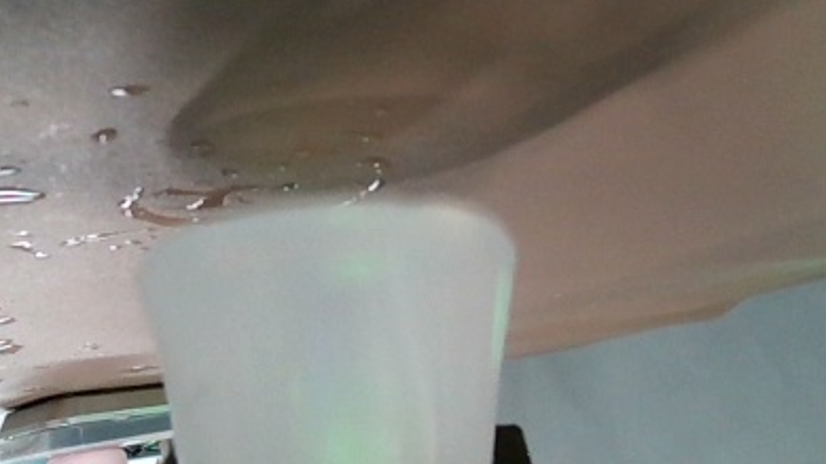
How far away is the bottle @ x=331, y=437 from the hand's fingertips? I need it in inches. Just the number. 2.2
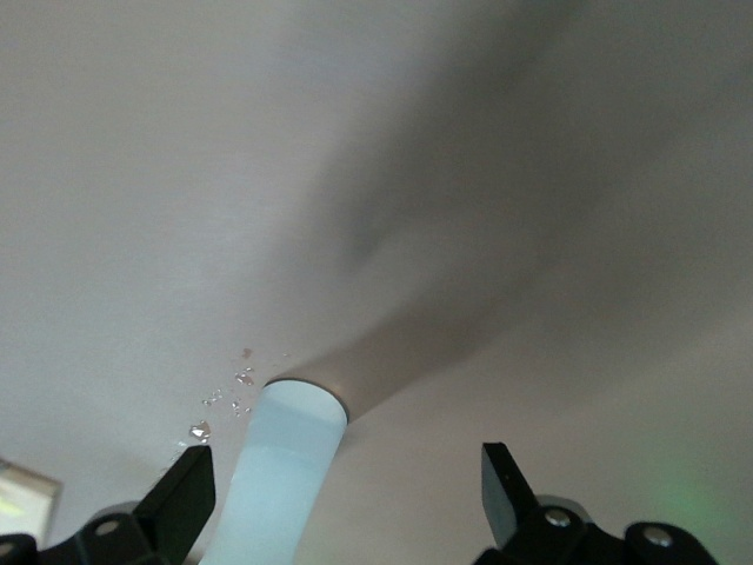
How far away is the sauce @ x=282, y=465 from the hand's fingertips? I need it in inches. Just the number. 5.2
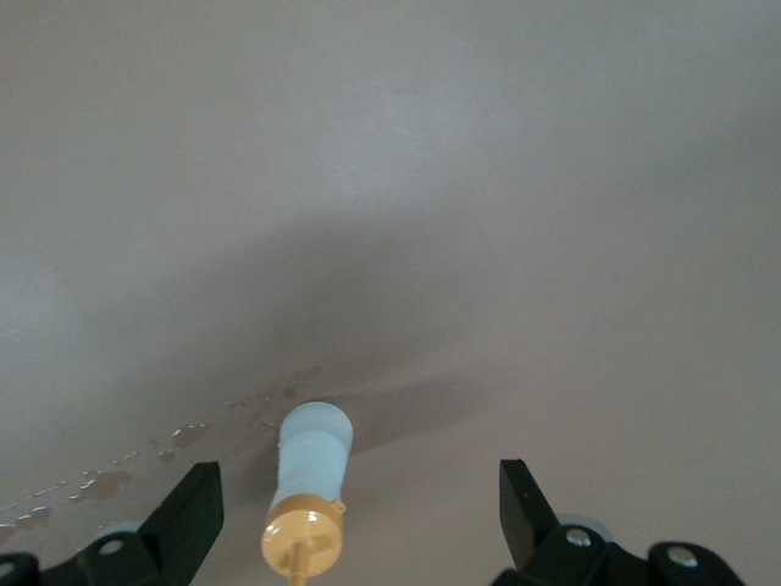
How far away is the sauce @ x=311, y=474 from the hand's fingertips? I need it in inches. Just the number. 7.7
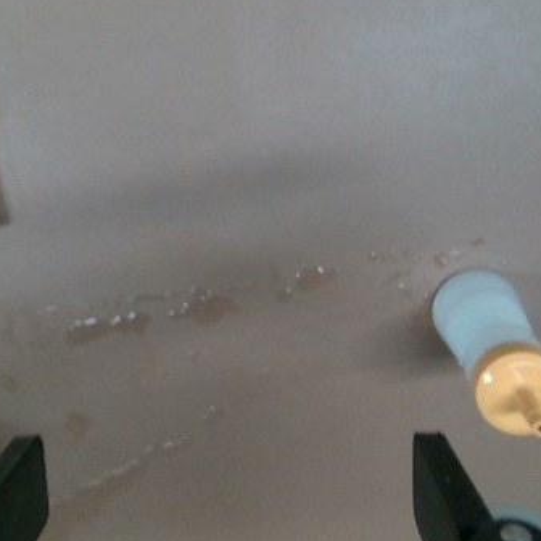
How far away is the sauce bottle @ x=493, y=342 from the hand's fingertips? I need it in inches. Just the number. 10.6
